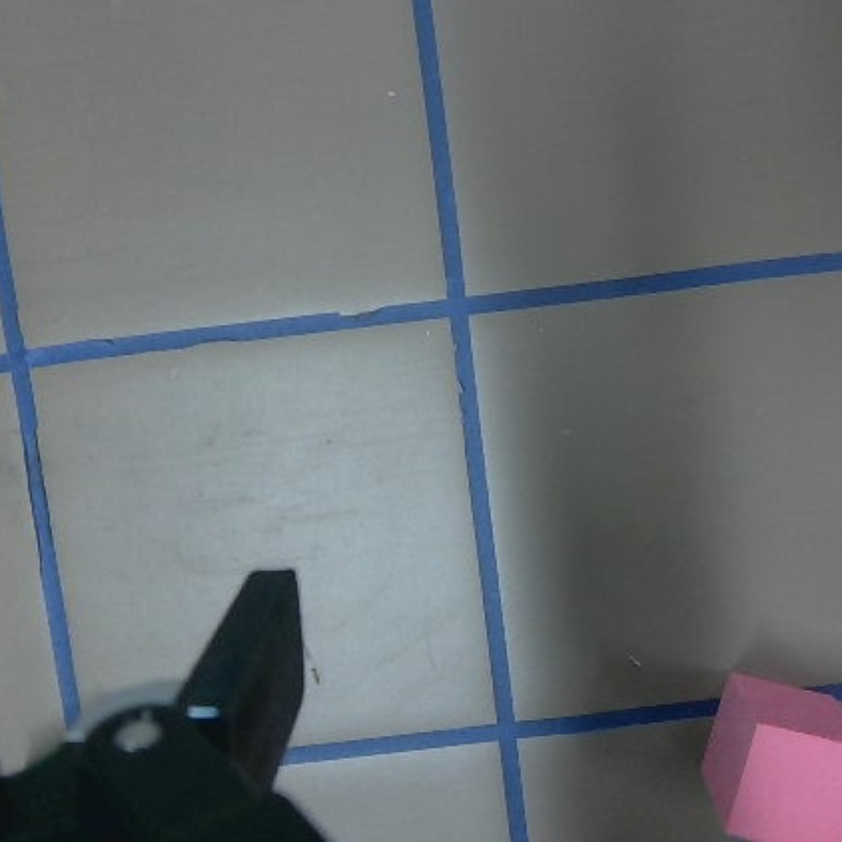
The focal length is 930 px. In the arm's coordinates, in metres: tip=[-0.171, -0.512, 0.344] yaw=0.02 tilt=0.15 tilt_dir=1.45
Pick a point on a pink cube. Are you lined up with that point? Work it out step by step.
Pink cube: at (787, 753)
Where the gripper would land: (537, 393)
Offset right in the image ≈ 0.118 m
Offset up in the image ≈ -0.171 m
Image right, in the arm's axes = (cos(yaw), sin(yaw)) = (cos(0.02), sin(0.02)) = (1.000, 0.020)
Image up, in the arm's axes = (-sin(yaw), cos(yaw)) = (-0.020, 1.000)
Move = offset right * image right + offset up * image up = 0.118 * (1.000, 0.020) + (-0.171) * (-0.020, 1.000) = (0.121, -0.169) m
Goal = tip + move = (-0.171, -0.512) + (0.121, -0.169) = (-0.050, -0.681) m
Length of the move = sqrt(0.121^2 + (-0.169)^2) = 0.208 m
Lined up (within 0.02 m)? 0.208 >= 0.02, so no
